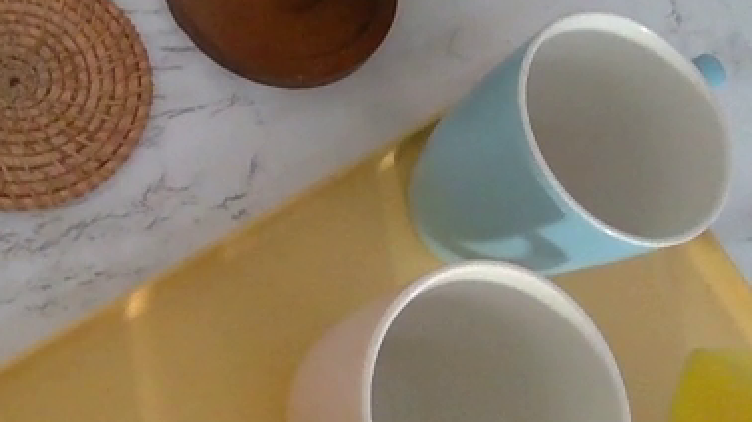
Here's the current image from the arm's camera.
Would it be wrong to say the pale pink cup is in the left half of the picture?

Yes

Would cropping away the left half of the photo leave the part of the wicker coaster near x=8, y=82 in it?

No

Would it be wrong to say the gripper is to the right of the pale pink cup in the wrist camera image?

Yes

